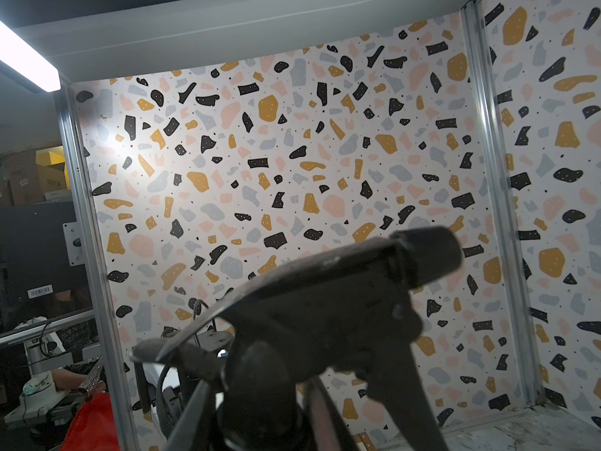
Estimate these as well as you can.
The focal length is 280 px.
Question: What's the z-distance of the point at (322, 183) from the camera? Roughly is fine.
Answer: 0.73 m

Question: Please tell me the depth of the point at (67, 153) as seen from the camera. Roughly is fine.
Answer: 0.57 m

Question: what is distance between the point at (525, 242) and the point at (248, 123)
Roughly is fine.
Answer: 0.74 m

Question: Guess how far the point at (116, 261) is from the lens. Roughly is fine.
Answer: 0.61 m

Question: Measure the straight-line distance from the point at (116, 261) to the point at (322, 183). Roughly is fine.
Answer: 0.55 m

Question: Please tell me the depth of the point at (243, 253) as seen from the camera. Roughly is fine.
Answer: 0.69 m

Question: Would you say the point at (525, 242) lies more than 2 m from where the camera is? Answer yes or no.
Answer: no

